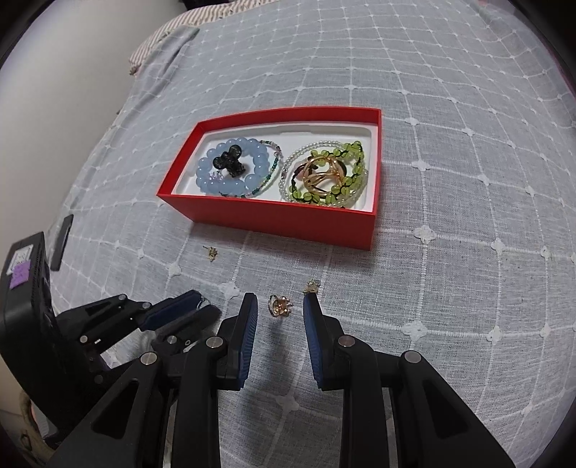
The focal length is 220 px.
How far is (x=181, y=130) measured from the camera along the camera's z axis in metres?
0.32

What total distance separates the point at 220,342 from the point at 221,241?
0.454 ft

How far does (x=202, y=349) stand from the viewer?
6.5 cm

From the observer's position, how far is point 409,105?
0.657 ft

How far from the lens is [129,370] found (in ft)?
0.16

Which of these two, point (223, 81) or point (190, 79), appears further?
point (190, 79)

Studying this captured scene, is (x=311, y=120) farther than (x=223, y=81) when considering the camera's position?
No

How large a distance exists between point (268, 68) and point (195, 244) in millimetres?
362

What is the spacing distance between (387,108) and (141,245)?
0.34m

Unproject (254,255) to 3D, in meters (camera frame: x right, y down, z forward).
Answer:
(-0.023, 0.010, 0.182)

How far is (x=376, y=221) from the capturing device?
162mm

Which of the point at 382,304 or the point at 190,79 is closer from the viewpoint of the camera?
the point at 382,304

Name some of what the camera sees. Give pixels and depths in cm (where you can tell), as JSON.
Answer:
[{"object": "earring", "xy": [212, 252], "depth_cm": 19.6}, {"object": "gold ring", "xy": [279, 306]}, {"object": "stud", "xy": [311, 284], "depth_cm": 15.8}, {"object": "box", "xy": [280, 219], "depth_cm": 14.9}]

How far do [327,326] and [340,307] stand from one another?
65 mm

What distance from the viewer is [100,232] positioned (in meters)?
0.29

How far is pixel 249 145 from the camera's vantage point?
0.577 feet

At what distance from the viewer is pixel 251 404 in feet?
0.44

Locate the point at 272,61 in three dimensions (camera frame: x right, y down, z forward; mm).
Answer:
(-20, -374, 343)
